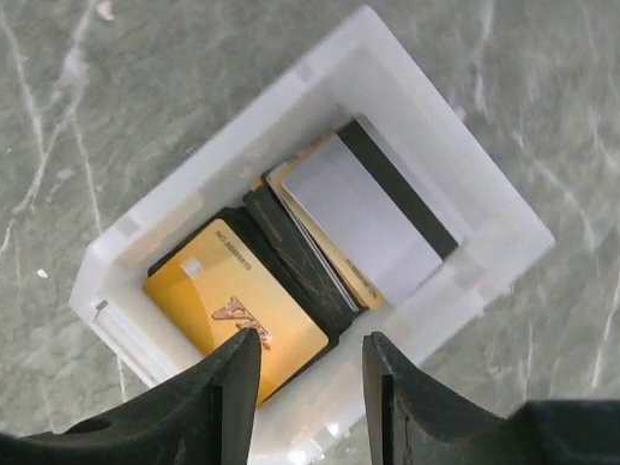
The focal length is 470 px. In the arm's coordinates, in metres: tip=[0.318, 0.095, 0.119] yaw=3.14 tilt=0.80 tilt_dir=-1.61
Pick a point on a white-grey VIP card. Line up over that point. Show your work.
White-grey VIP card: at (332, 185)
Spot straight below the gripper: (316, 300)
Offset right in the image ~ 0.008 m
Offset up in the image ~ 0.059 m
Image right, in the arm's axes = (cos(yaw), sin(yaw)) = (cos(3.14), sin(3.14)) = (-1.000, 0.002)
Image up, in the arm's axes = (-sin(yaw), cos(yaw)) = (-0.002, -1.000)
Move = offset right * image right + offset up * image up = 0.008 * (-1.000, 0.002) + 0.059 * (-0.002, -1.000) = (-0.008, -0.059) m
Target = tip + move = (0.318, 0.095) + (-0.008, -0.059) = (0.310, 0.036) m
Distance to move = sqrt((-0.008)**2 + (-0.059)**2) = 0.060 m
Lined up before moving (within 0.02 m)? 0.060 >= 0.02, so no
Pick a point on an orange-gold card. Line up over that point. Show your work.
Orange-gold card: at (215, 288)
Spot straight below the gripper: (316, 300)
Offset right in the image ~ -0.052 m
Offset up in the image ~ 0.007 m
Image right, in the arm's axes = (cos(yaw), sin(yaw)) = (cos(3.14), sin(3.14)) = (-1.000, 0.002)
Image up, in the arm's axes = (-sin(yaw), cos(yaw)) = (-0.002, -1.000)
Move = offset right * image right + offset up * image up = -0.052 * (-1.000, 0.002) + 0.007 * (-0.002, -1.000) = (0.052, -0.007) m
Target = tip + move = (0.318, 0.095) + (0.052, -0.007) = (0.370, 0.088) m
Distance to move = sqrt(0.052**2 + (-0.007)**2) = 0.052 m
Lined up before moving (within 0.02 m)? 0.052 >= 0.02, so no
